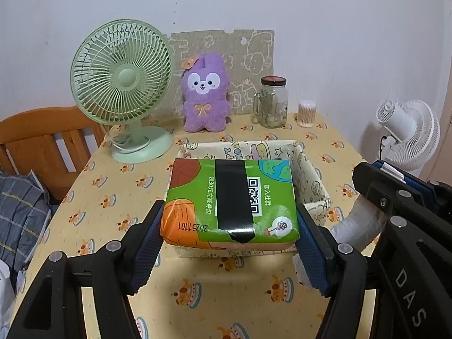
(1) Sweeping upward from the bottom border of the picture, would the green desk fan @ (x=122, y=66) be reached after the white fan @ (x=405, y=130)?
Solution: Yes
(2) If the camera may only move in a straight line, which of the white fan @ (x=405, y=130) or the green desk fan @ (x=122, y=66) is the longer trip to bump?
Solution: The white fan
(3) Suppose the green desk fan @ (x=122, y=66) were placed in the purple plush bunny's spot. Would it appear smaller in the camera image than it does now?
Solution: Yes
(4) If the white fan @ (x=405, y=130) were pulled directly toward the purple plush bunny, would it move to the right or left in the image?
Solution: Left
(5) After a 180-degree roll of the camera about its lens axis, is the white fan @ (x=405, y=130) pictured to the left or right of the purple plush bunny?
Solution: Left
